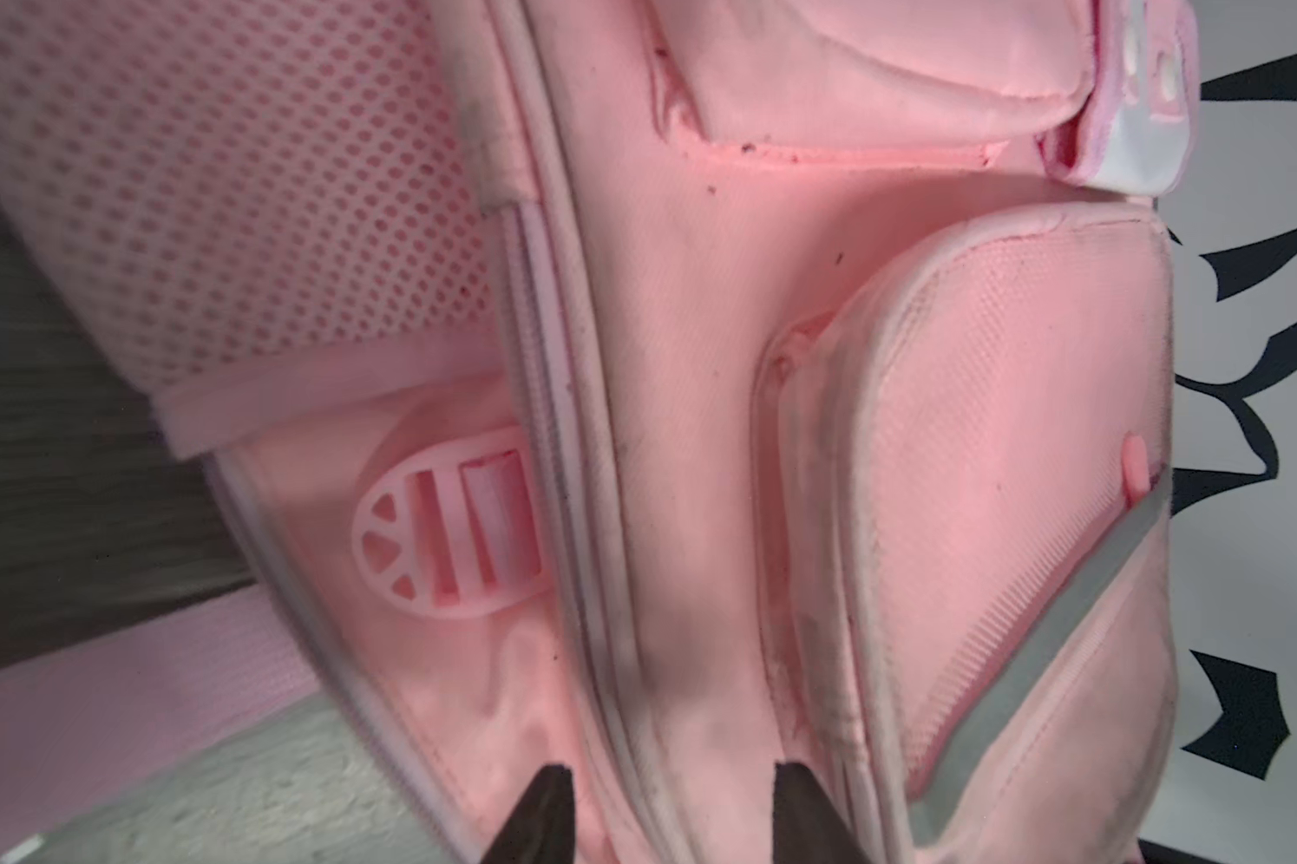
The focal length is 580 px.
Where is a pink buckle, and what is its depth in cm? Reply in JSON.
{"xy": [424, 512], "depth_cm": 10.7}
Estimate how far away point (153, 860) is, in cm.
11.9
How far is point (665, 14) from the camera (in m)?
0.08
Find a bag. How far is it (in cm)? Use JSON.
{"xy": [632, 310], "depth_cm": 8.9}
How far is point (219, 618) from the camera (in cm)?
12.2
